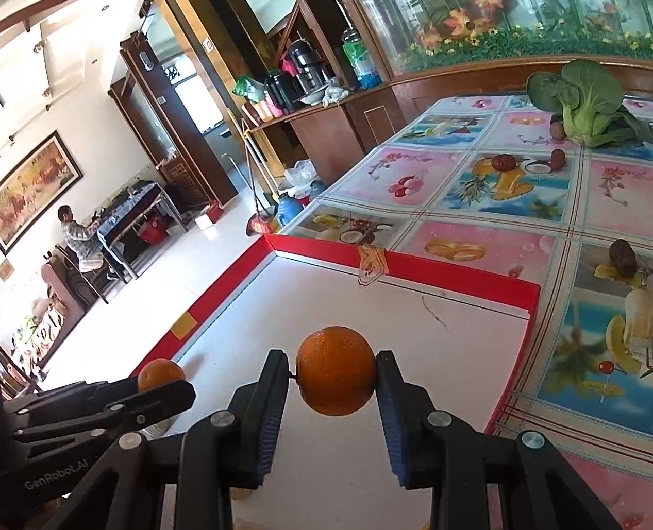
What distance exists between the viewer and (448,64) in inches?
41.02

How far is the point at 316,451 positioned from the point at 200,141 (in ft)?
12.38

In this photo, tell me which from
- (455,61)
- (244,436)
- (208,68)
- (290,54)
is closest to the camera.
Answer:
(244,436)

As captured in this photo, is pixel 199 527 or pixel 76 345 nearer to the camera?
pixel 199 527

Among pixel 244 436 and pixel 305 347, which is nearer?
pixel 244 436

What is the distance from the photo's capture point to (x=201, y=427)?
7.1 centimetres

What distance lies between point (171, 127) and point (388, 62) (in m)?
2.79

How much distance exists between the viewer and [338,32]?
1256 millimetres

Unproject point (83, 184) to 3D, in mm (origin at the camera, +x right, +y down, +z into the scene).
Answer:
(-3507, -1202, 3486)

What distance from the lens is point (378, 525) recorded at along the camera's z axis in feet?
0.36

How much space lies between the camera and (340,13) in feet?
4.01

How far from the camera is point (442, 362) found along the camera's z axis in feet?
0.54

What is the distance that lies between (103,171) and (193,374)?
4.87 meters

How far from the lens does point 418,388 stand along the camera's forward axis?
92 millimetres

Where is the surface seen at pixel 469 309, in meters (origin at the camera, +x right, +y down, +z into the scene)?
(0.090, 0.027, 0.184)

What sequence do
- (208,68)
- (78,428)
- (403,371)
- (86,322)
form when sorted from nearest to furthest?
1. (78,428)
2. (403,371)
3. (208,68)
4. (86,322)

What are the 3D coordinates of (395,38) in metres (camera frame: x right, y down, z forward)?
(0.297, -1.006, 1.124)

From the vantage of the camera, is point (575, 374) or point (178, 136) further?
point (178, 136)

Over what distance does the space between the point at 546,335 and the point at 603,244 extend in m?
0.09

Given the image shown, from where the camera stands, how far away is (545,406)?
0.12m

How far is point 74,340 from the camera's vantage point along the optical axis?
276.7 centimetres

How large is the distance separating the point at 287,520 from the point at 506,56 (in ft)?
4.44

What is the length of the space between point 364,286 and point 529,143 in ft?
0.94
